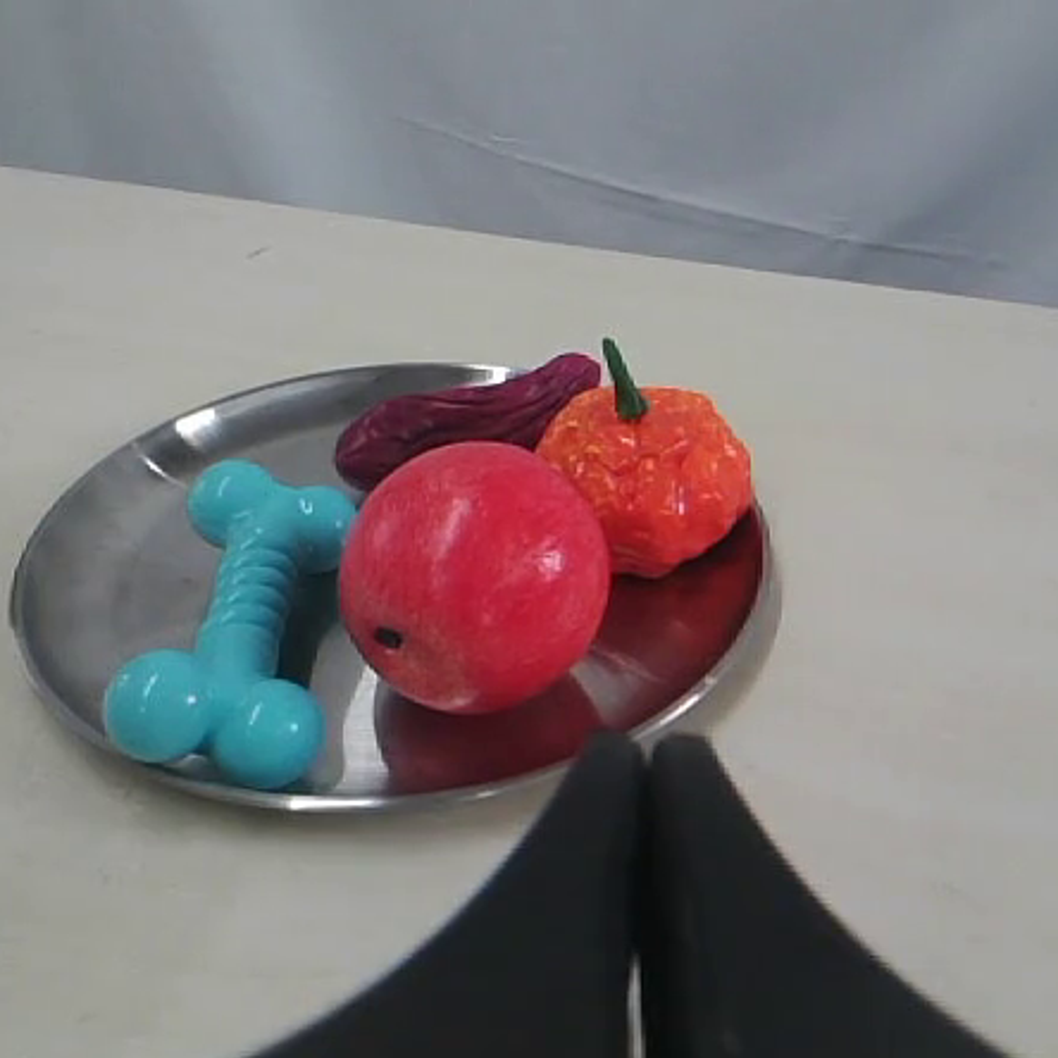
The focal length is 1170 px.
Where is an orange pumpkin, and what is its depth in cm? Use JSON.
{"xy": [646, 470], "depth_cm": 40.6}
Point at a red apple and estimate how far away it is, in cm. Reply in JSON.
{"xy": [470, 577], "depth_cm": 32.6}
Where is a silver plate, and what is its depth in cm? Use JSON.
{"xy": [89, 561], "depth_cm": 42.0}
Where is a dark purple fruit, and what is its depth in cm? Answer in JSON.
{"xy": [465, 420], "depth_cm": 47.2}
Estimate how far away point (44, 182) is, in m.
0.75
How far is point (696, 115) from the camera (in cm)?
93.0
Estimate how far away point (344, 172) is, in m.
0.99
